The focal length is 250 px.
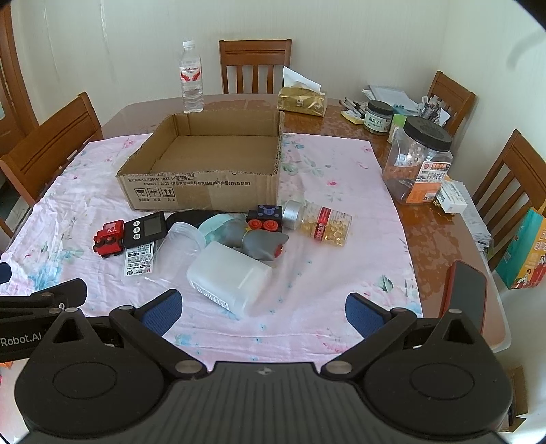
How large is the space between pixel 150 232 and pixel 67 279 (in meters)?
0.163

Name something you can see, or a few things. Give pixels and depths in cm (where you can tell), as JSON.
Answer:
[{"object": "phone", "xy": [468, 294], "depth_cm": 27.9}, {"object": "tissue pack", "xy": [302, 99], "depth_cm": 61.7}, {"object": "pink cloth", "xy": [341, 205]}, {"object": "brown table", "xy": [427, 219], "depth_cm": 39.3}, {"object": "frosted plastic jar", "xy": [228, 277], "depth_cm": 27.9}, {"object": "cardboard box", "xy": [205, 191], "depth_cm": 35.8}]

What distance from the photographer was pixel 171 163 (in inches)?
18.11

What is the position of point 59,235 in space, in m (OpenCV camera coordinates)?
(-0.375, 0.002, 0.354)

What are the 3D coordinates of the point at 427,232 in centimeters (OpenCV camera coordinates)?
(28.0, -0.3, 37.3)

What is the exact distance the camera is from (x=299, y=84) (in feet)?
1.985

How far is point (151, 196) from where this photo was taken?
37.0 centimetres

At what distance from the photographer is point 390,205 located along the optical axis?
0.409m

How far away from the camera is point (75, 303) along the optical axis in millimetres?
131

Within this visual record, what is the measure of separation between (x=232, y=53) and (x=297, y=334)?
1381 mm

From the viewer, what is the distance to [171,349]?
0.063 m

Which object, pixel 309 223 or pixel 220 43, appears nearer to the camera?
pixel 309 223

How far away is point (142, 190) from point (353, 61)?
1.391 meters

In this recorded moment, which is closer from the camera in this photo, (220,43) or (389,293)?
(389,293)

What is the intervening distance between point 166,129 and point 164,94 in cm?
113.8

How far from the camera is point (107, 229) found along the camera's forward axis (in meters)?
0.337

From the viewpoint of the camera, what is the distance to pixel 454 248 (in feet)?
1.146

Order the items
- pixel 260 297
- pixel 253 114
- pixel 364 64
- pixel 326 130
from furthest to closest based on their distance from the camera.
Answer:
pixel 364 64 > pixel 326 130 > pixel 253 114 > pixel 260 297
